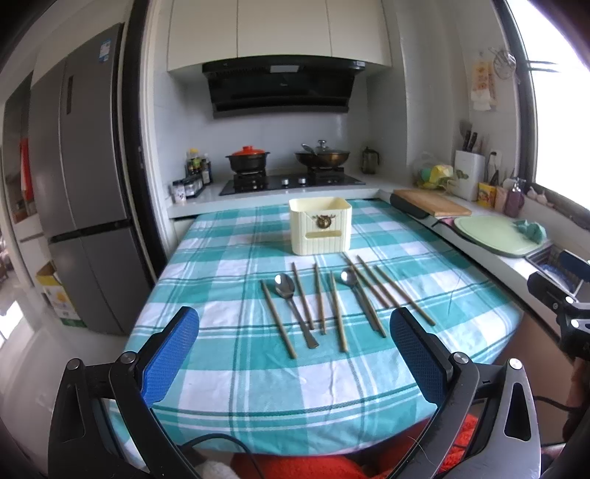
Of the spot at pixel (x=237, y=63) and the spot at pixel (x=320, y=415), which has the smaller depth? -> spot at pixel (x=320, y=415)
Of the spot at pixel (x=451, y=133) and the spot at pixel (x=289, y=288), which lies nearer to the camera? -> spot at pixel (x=289, y=288)
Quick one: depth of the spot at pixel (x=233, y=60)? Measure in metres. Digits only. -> 0.854
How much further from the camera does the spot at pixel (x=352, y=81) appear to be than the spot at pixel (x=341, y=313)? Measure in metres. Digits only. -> 0.720
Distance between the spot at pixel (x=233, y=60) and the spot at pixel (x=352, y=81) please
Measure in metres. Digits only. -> 0.734
